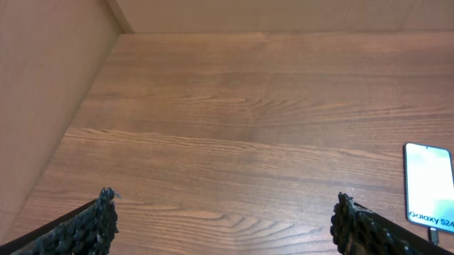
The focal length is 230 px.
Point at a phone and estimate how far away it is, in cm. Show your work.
Position in the image: (429, 180)
Edges: (429, 146), (429, 226)
Size in pixels = 226 - 146 = 80 px
Physical size ≈ 15.6 cm
Distance = focal length · physical size / size in pixels = 230 · 15.6 / 80 = 44.9 cm
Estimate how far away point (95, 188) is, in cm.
52.0
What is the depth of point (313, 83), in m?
0.580
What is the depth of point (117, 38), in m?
0.791
